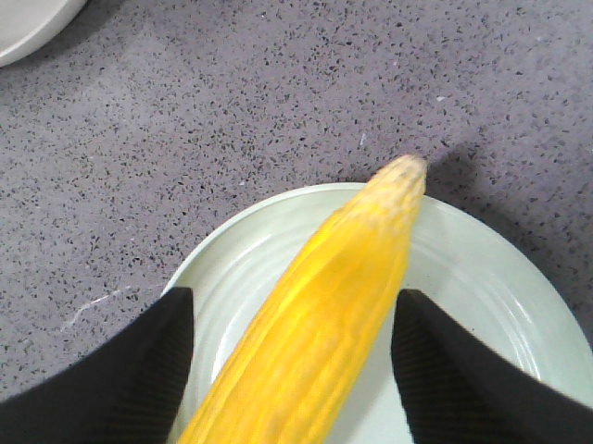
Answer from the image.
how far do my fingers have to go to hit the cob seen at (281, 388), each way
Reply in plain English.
The fingertips will meet the cob seen at (281, 388) after a gripper-frame move of 1 cm left, 4 cm down and 2 cm forward.

